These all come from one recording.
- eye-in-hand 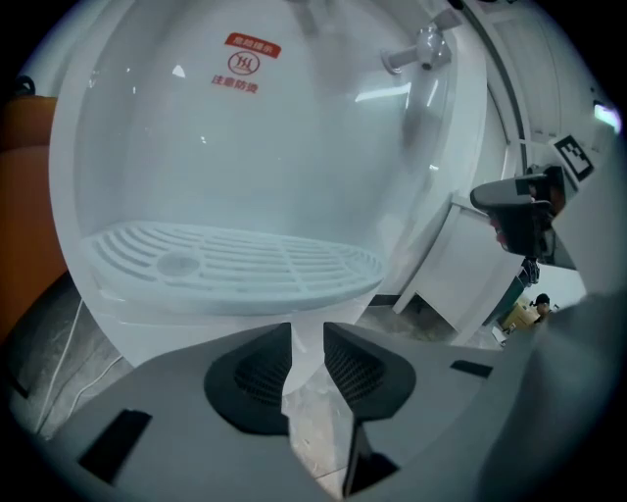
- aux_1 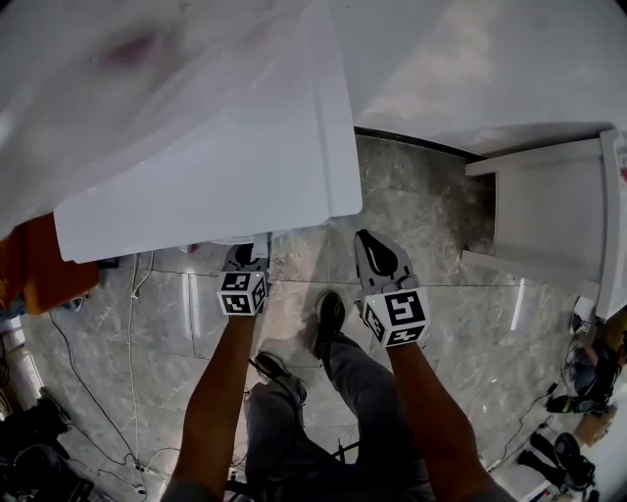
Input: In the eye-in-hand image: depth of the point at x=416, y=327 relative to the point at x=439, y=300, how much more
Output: 5.6 inches
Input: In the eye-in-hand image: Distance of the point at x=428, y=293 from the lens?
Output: 31.6 inches
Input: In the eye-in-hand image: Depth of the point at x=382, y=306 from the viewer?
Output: 38.9 inches
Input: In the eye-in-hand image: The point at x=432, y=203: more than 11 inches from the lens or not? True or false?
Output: True
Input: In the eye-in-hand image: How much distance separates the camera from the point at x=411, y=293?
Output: 35.7 inches
